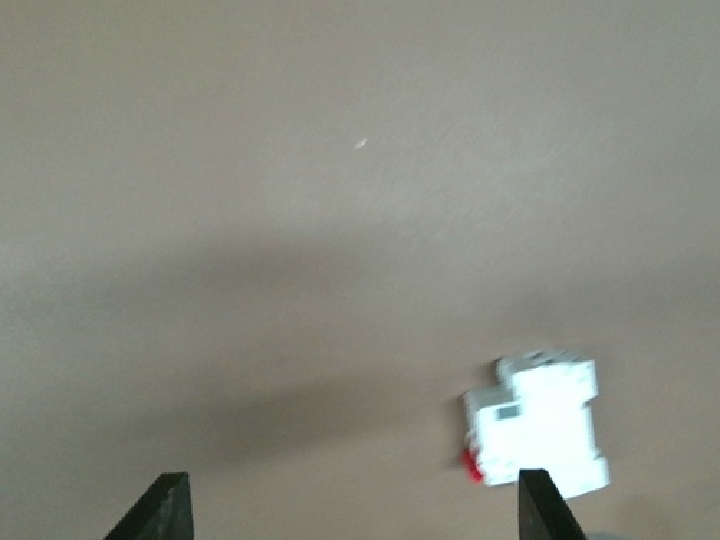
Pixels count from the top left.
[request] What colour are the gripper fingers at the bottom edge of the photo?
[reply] The gripper fingers are black.
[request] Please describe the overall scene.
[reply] The photo shows a mostly bare, plain surface with soft shadows across it. A white module resembling a circuit breaker, with a small red part, lies toward the lower right. Two dark gripper fingers are visible along the bottom edge.
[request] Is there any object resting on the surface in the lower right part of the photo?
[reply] Yes, an object is resting on the surface there.
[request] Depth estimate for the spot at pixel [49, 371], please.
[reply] 32.5 cm
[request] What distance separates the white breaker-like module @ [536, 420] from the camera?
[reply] 29.8 cm
